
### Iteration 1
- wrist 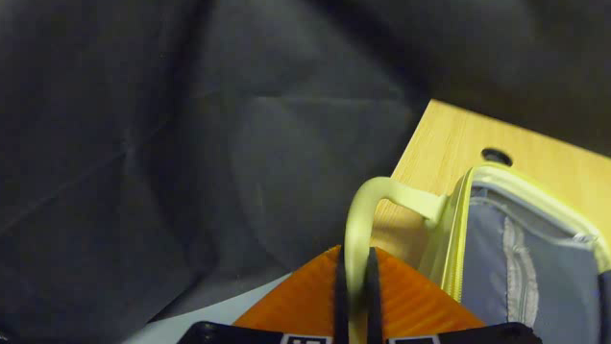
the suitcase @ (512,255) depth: 211mm
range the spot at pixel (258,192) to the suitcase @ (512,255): 612mm
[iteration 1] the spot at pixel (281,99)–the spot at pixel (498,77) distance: 442mm

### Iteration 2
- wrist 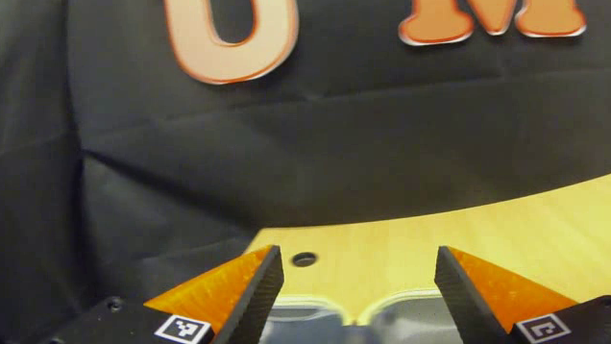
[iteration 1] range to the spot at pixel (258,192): 751mm
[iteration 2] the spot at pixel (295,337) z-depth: 334mm
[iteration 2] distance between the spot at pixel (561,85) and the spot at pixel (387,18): 388mm
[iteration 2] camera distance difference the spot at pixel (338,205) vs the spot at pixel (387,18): 212mm
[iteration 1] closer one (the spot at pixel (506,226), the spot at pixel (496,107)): the spot at pixel (506,226)
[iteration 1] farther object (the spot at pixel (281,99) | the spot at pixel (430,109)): the spot at pixel (281,99)
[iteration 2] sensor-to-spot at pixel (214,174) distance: 705mm
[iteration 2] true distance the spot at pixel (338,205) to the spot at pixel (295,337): 383mm
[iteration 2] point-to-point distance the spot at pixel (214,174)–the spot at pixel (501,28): 698mm
